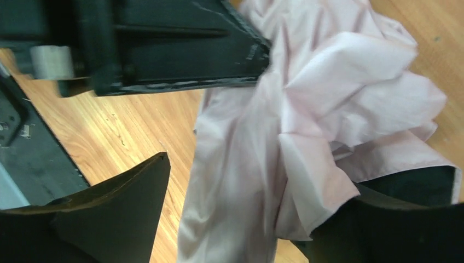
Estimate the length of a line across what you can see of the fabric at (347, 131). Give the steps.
Actual size ≈ 13.7 cm
Edge pixels: (196, 131), (433, 131)
Size in the image = 433 − 196 = 237 px
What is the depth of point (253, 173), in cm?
12.4
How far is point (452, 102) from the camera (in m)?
0.130
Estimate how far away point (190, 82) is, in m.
0.110
